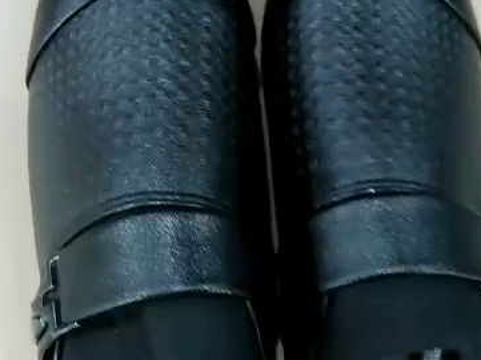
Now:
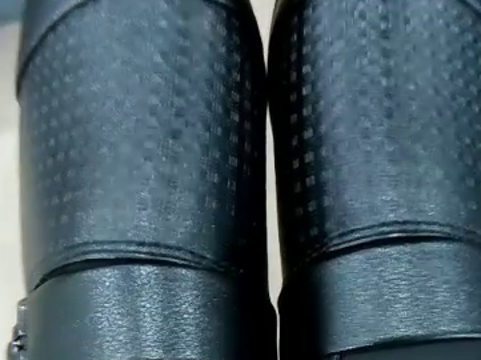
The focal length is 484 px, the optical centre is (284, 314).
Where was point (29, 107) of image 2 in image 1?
moved
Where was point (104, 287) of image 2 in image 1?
moved
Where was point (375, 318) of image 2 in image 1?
moved
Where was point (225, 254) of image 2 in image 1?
moved
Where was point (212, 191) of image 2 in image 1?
moved
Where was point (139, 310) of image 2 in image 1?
moved
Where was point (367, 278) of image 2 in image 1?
moved
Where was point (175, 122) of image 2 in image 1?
moved
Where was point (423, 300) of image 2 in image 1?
moved
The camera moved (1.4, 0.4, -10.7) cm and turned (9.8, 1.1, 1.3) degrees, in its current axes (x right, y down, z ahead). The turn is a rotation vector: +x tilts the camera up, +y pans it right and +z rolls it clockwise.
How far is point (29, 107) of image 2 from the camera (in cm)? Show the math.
Match in image 1: it moved, so can't triangulate
Estimated depth ≈ 10.4 cm
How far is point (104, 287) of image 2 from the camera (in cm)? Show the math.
Match in image 1: it moved, so can't triangulate
Estimated depth ≈ 9.5 cm
